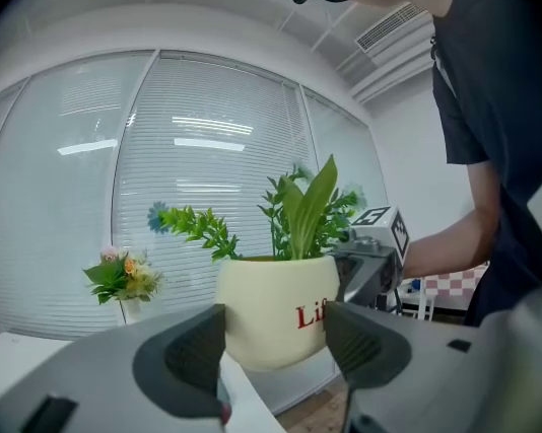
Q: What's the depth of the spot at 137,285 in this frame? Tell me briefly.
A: Somewhere near 0.297 m.
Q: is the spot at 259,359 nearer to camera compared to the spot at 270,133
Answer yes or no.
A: yes
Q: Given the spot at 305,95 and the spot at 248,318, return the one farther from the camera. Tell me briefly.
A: I'd go with the spot at 305,95.
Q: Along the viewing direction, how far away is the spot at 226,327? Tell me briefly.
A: The camera is 0.079 m from the spot at 226,327.
